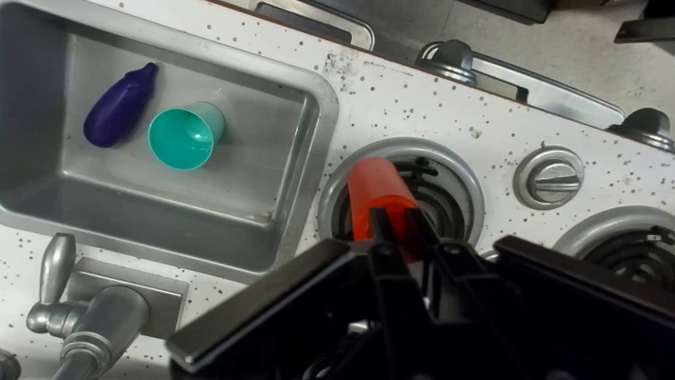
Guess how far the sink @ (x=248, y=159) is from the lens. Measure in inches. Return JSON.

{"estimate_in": 14.4}

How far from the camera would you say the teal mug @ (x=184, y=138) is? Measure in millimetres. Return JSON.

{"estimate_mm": 327}

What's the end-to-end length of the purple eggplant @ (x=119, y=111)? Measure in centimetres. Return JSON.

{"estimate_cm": 8.8}

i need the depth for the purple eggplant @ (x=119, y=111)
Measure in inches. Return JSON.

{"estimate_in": 13.2}

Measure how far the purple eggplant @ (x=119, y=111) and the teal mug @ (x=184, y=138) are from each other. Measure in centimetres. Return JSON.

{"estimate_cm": 6.5}

